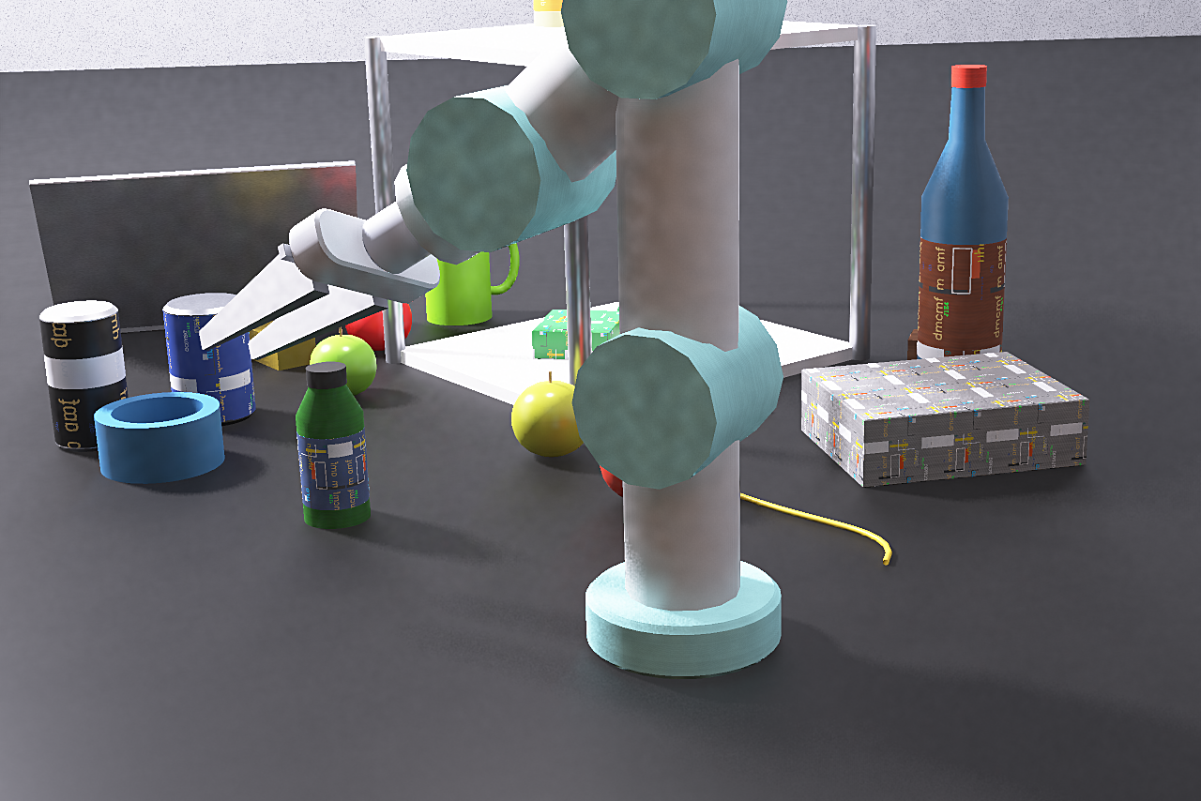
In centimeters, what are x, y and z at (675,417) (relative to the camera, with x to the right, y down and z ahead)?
(4.3, 1.0, 96.0)

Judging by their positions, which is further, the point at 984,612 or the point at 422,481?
the point at 422,481

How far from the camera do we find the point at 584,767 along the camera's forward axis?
906 mm

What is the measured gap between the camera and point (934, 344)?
1.504m

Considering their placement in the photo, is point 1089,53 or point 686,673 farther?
point 1089,53

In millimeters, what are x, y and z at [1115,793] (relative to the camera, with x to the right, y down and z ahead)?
(267, 204, 865)

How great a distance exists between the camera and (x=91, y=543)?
124.8 centimetres

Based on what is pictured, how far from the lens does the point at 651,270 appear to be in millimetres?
958

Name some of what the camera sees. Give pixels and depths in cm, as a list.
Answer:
- can [213, 366]: 149.8 cm
- bottle [332, 450]: 124.5 cm

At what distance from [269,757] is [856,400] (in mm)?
607

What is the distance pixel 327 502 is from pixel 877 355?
2.161 feet

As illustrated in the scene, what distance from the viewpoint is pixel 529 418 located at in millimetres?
1380

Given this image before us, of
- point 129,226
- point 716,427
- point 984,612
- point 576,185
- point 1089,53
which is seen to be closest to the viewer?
point 716,427

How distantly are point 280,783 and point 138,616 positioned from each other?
264 millimetres

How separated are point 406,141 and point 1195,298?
5.912 ft

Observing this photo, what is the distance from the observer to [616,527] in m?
1.249

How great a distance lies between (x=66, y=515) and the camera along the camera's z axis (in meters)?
1.307

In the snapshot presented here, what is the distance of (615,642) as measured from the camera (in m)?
1.013
